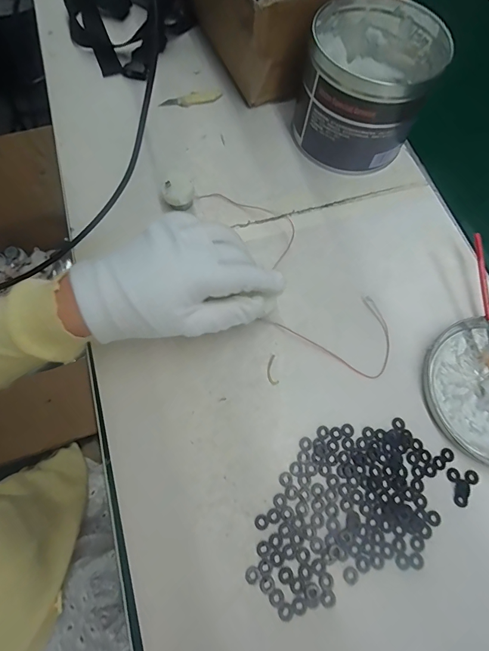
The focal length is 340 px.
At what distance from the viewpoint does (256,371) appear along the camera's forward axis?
0.30m

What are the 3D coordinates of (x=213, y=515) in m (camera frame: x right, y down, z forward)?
(-0.023, 0.142, 0.259)

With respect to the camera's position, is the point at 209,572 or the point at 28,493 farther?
the point at 28,493

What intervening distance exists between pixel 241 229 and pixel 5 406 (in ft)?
1.32

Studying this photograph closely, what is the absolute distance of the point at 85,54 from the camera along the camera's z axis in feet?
1.40

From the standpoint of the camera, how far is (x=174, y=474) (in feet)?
0.88

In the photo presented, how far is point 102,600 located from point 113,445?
123 mm

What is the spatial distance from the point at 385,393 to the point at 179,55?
0.47 metres

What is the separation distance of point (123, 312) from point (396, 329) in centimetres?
23.9

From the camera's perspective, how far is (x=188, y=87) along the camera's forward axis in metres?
0.42

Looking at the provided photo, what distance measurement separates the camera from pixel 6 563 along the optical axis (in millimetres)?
214

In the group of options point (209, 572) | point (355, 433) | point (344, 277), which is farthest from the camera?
point (344, 277)

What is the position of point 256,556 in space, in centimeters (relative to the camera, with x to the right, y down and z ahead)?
(0.9, 16.8, 25.4)

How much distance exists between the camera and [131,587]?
0.24m

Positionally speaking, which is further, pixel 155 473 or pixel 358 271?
pixel 358 271

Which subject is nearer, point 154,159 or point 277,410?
point 277,410

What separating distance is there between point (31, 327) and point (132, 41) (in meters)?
0.39

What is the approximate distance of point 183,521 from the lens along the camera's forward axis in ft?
0.84

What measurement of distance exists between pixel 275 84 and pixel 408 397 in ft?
1.19

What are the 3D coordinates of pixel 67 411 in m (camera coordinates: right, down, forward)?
(-0.250, 0.122, 0.487)

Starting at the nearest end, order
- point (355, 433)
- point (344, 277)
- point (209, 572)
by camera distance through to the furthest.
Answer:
1. point (209, 572)
2. point (355, 433)
3. point (344, 277)

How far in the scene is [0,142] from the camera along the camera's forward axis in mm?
532

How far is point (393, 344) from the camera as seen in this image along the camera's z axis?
0.32m
